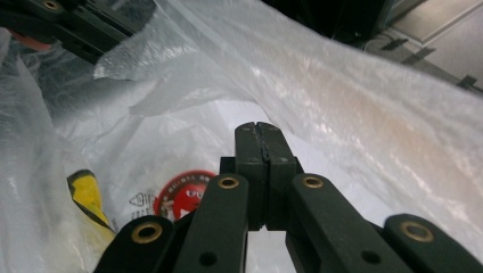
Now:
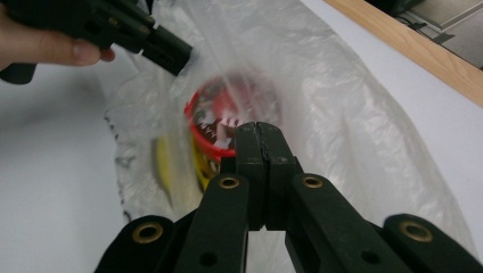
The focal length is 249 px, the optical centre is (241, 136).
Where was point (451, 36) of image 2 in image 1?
[432, 50]
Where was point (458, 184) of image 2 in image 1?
hidden
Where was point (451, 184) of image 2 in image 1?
hidden
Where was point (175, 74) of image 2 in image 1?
moved
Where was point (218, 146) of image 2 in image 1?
hidden
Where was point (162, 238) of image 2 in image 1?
on the gripper
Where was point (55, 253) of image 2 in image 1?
out of view
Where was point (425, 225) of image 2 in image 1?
on the gripper
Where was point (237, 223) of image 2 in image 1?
on the gripper
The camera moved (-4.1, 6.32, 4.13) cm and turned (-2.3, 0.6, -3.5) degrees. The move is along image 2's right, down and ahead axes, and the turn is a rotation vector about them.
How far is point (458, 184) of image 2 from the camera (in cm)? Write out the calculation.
In image 1: hidden, so can't triangulate
Depth by eye: about 20.6 cm
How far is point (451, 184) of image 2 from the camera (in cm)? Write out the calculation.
In image 1: hidden, so can't triangulate
Depth by eye: about 20.7 cm
